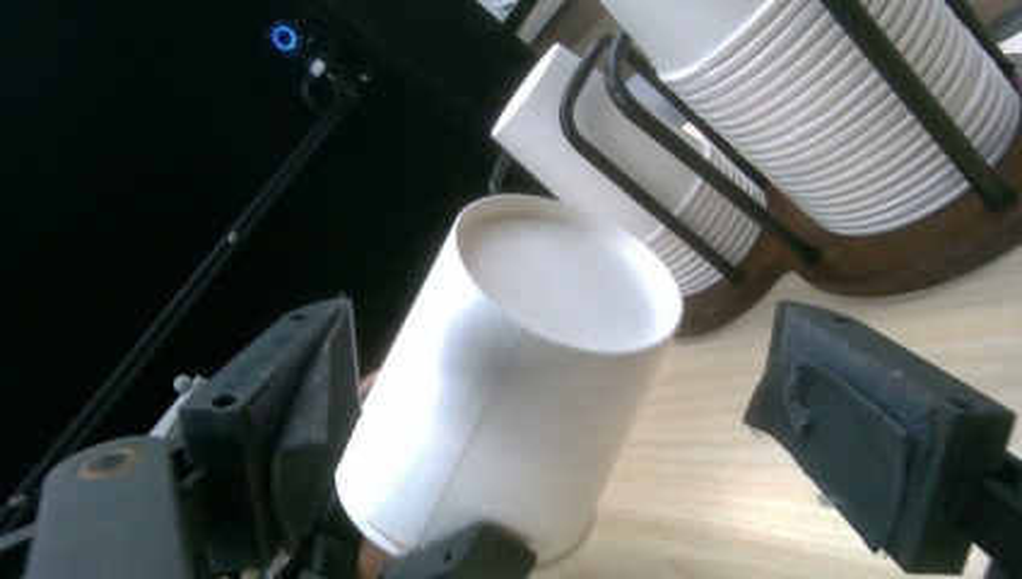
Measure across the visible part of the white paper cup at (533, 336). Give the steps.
Real size ≈ 8.8 cm
Opposite edges: (447, 533), (587, 215)
Size in pixels = √((587 - 447)² + (533 - 215)²) = 347 px
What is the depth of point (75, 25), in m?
1.419
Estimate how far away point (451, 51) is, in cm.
138.3
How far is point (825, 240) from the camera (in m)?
0.219
